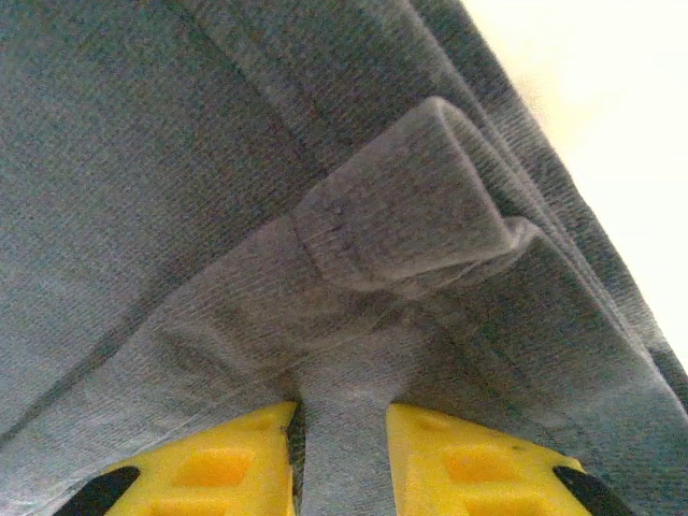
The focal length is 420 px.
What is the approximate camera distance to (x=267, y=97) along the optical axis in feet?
0.201

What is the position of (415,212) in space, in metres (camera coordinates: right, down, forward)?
(0.011, -0.008, 0.064)

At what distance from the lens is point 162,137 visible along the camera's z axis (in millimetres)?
66

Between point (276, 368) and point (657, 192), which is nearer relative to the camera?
point (657, 192)

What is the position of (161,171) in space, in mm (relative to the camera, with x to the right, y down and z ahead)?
(-30, -15, 69)

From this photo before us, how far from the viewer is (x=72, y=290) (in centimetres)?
8.5

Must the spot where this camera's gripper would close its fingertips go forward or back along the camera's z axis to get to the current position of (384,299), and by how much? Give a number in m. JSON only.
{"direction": "back", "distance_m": 0.020}

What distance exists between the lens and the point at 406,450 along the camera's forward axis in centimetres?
7.2

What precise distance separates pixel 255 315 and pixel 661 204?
68 millimetres

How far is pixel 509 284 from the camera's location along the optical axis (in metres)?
0.072

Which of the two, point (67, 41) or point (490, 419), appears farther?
point (490, 419)

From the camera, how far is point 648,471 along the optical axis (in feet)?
0.285

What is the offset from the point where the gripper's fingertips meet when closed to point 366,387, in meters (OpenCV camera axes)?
(0.004, -0.010, -0.007)

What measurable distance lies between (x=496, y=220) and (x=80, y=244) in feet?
0.242

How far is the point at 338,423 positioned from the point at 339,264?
42mm

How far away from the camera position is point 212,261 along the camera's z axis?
0.077 m

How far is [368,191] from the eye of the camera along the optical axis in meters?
0.065

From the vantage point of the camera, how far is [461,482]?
0.199ft

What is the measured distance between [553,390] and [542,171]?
41 mm

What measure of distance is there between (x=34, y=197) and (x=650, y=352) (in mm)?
114

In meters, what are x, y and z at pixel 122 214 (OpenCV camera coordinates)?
(-0.039, -0.009, 0.074)

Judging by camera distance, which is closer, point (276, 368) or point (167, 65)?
point (167, 65)

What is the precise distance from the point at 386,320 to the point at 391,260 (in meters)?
0.015

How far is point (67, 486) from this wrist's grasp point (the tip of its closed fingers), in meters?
0.089

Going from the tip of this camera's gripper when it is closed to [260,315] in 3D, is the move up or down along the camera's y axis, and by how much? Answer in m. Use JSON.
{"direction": "up", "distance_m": 0.026}
